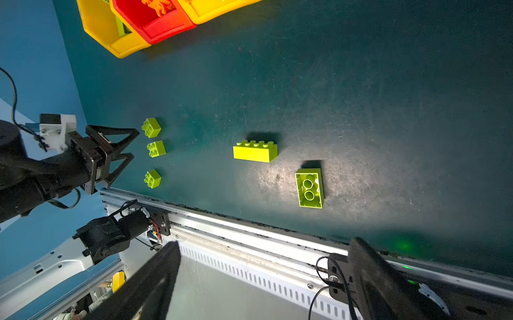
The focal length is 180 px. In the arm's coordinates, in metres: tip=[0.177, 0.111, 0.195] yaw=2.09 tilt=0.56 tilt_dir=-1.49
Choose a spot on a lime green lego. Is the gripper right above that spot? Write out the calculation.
Lime green lego: pixel (309, 179)
Going straight down, the gripper lands at: (321, 156)
Error right in the picture ~ -0.011 m
Error up in the picture ~ -0.026 m
Picture right, in the arm's axes = (cos(yaw), sin(yaw)) = (cos(2.09), sin(2.09)) = (-0.496, 0.868)
Picture up, in the arm's axes = (-sin(yaw), cos(yaw)) = (-0.868, -0.496)
Move = error right * picture right + error up * picture up = -0.011 * (-0.496, 0.868) + (-0.026) * (-0.868, -0.496) = (0.028, 0.003) m
Target = tip + move = (0.177, 0.111) + (0.028, 0.003) = (0.205, 0.114) m
Distance to move = sqrt(0.028**2 + 0.003**2) = 0.028 m
Lined up (within 0.02 m)? 0.028 >= 0.02, so no
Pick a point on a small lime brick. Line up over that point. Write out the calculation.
Small lime brick: pixel (150, 127)
Going straight down, the gripper lands at: (321, 156)
Error right in the picture ~ -0.369 m
Error up in the picture ~ 0.018 m
Picture right, in the arm's axes = (cos(yaw), sin(yaw)) = (cos(2.09), sin(2.09)) = (-0.496, 0.868)
Picture up, in the arm's axes = (-sin(yaw), cos(yaw)) = (-0.868, -0.496)
Move = error right * picture right + error up * picture up = -0.369 * (-0.496, 0.868) + 0.018 * (-0.868, -0.496) = (0.167, -0.329) m
Target = tip + move = (0.177, 0.111) + (0.167, -0.329) = (0.344, -0.218) m
Distance to move = sqrt(0.167**2 + (-0.329)**2) = 0.369 m
Lined up already (within 0.02 m)? 0.369 >= 0.02, so no
